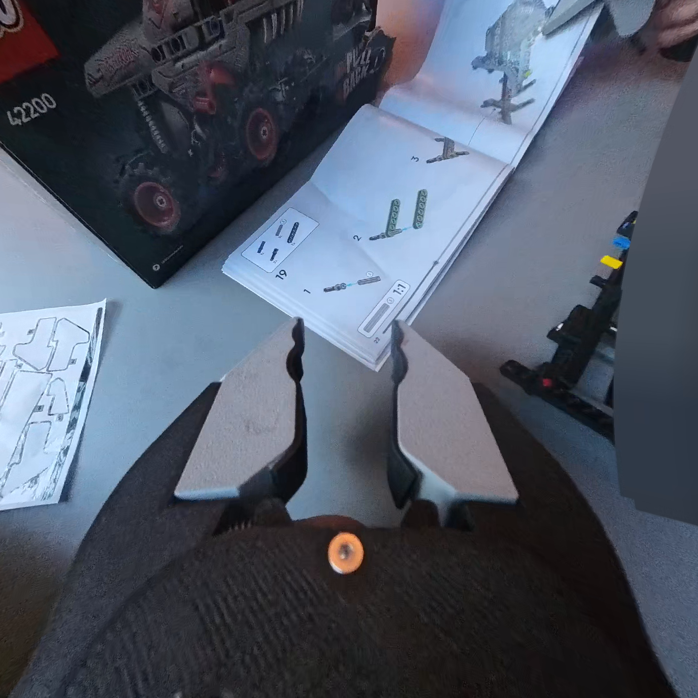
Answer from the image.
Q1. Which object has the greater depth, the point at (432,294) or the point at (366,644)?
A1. point at (432,294)

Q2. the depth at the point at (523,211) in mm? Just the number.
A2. 218

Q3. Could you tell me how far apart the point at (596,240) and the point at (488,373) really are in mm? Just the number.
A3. 136

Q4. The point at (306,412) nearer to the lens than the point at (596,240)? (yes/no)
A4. yes

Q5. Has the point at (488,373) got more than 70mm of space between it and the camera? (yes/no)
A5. yes

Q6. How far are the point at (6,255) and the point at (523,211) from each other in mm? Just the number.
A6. 374

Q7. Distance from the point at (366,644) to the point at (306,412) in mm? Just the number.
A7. 125

